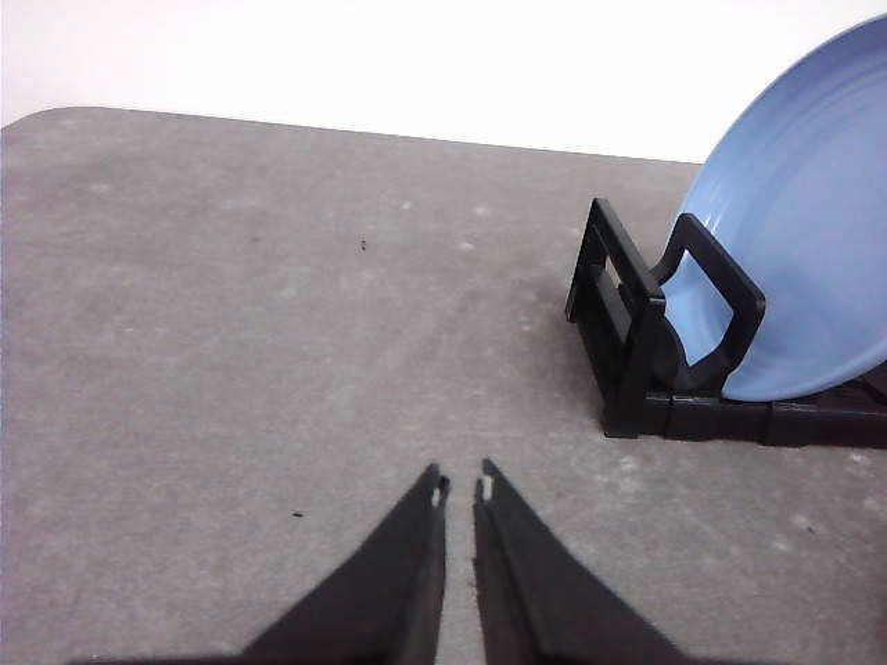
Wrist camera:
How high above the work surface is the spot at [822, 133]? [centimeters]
~13 centimeters
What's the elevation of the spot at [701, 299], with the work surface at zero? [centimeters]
~4 centimeters
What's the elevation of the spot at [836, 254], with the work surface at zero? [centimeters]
~9 centimeters
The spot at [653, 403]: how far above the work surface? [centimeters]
~2 centimeters
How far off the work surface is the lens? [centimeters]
~21 centimeters
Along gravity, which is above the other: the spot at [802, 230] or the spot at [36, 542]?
the spot at [802, 230]
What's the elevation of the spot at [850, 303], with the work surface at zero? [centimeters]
~8 centimeters
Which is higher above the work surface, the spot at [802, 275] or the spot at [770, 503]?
the spot at [802, 275]
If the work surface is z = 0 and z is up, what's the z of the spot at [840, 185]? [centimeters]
~11 centimeters
